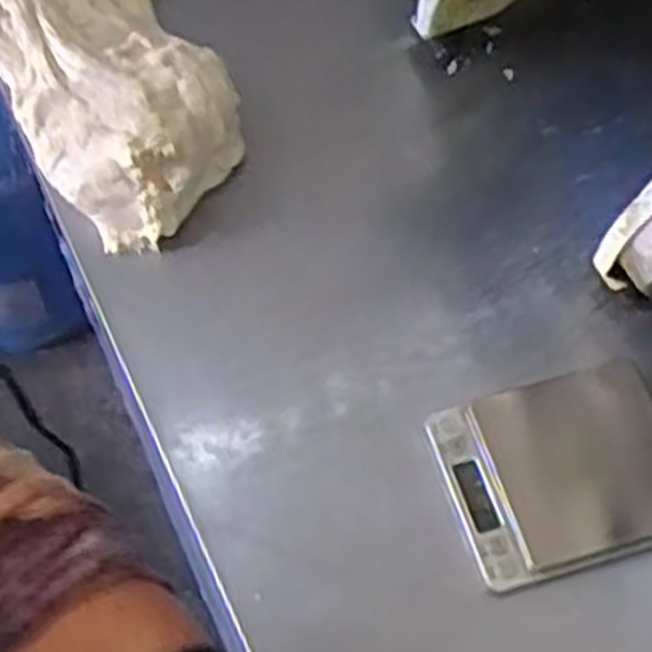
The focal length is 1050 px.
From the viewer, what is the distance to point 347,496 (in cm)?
57.0

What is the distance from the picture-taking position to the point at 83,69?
0.659 metres

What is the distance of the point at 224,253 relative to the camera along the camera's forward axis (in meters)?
0.658

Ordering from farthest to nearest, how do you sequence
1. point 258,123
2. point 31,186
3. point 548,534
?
1. point 31,186
2. point 258,123
3. point 548,534

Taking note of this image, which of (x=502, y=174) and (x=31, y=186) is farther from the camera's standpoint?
(x=31, y=186)

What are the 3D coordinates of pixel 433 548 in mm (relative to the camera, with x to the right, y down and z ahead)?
(57, 119, 554)

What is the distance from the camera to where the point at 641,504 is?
1.833ft

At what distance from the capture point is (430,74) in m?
0.736

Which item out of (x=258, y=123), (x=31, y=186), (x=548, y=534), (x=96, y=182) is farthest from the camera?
(x=31, y=186)

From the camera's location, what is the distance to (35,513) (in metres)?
0.319

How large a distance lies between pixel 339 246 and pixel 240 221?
66 millimetres

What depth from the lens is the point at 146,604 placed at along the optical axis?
0.311m

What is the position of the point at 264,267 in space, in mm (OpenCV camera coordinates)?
(-38, -36, 652)

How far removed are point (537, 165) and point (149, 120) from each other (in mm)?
258

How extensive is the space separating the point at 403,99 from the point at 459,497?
0.300 metres

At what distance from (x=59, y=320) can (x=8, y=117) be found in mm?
348

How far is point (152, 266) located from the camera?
64.9 centimetres

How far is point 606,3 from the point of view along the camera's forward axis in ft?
2.500

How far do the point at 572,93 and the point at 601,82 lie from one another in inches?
0.84

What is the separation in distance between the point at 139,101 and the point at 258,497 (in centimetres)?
25.3

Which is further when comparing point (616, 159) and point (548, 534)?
point (616, 159)

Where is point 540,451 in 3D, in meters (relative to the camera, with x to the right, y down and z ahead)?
(0.117, 0.068, 0.571)

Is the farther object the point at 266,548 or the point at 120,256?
the point at 120,256
